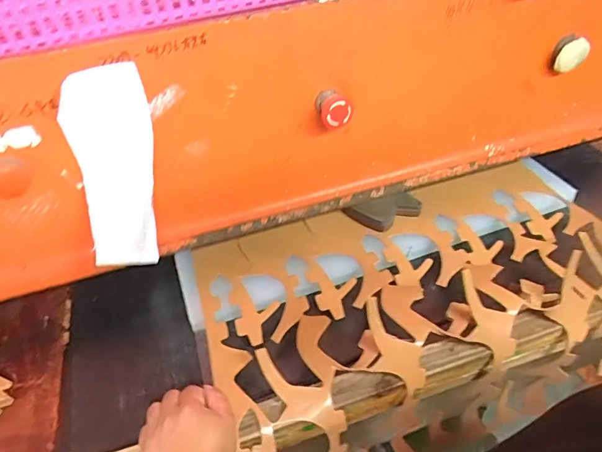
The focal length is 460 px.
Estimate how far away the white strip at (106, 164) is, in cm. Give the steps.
Endpoints: (92, 67), (141, 264)
Physical span ≈ 21.5 cm
Span in pixels = √((141 - 92)² + (264 - 67)²) = 203 px
Depth = focal length × physical span / span in pixels = 460 × 21.5 / 203 = 48.7 cm
